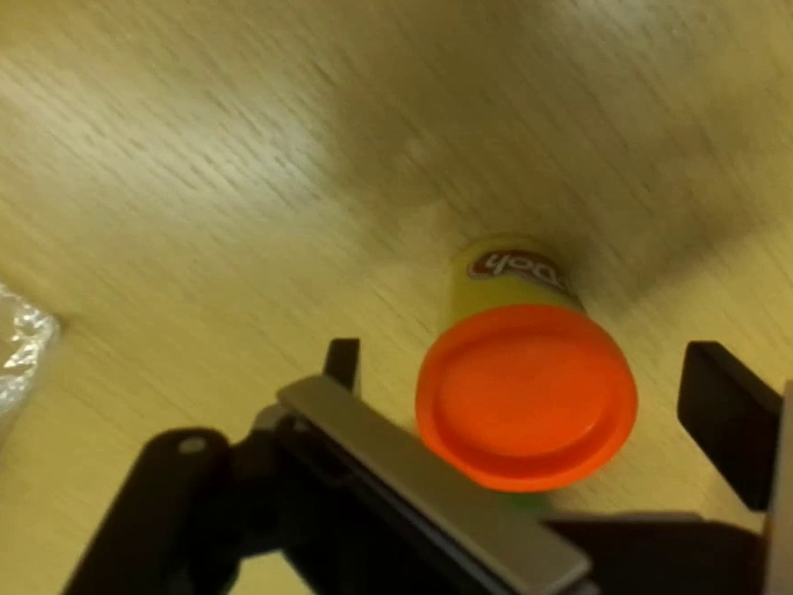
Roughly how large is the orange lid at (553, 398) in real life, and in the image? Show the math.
True size ≈ 5.0 cm
Opposite edges: (417, 398), (635, 398)
Size in pixels = 635 − 417 = 218 px
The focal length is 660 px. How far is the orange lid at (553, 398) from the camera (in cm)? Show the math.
Distance from the camera = focal length × true size ÷ size in pixels = 660 × 5.0 ÷ 218 = 15.1 cm
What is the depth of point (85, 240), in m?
0.199
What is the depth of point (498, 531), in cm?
7.9
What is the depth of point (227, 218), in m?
0.192
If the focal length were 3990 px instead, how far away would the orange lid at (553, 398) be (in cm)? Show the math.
Distance from the camera = focal length × true size ÷ size in pixels = 3990 × 5.0 ÷ 218 = 91.5 cm
